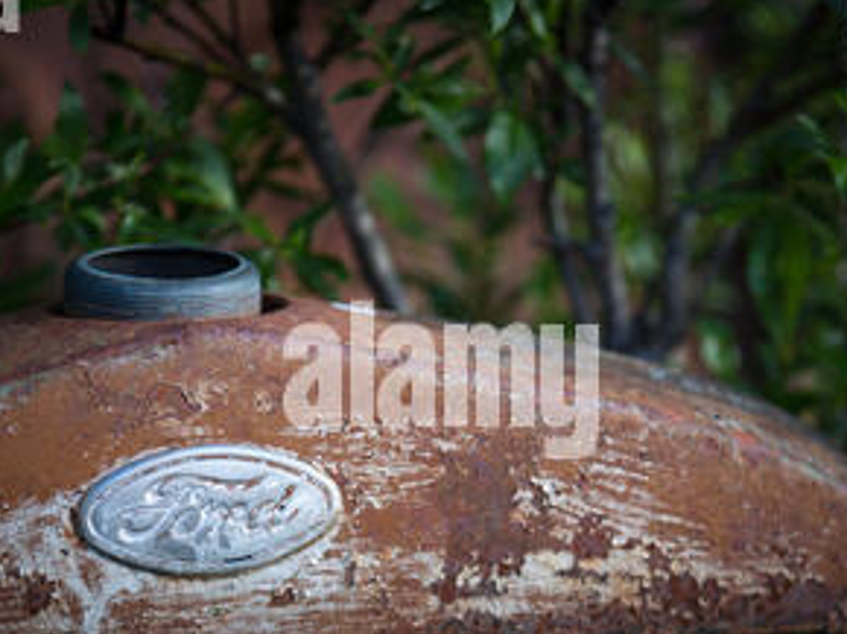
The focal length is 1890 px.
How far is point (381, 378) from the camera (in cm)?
70.0
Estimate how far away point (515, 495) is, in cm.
69.3
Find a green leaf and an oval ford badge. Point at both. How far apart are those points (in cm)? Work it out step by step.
Green leaf: pixel (509, 153), depth ≈ 86.5 cm
Oval ford badge: pixel (208, 509), depth ≈ 66.6 cm
Difference across the image ≈ 19.0 cm
Depth difference = 86.5 - 66.6 = 19.9 cm
Distance = √(difference across the image² + depth difference²) = √(19.0² + 19.9²) = 27.5 cm
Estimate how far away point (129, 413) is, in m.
0.677
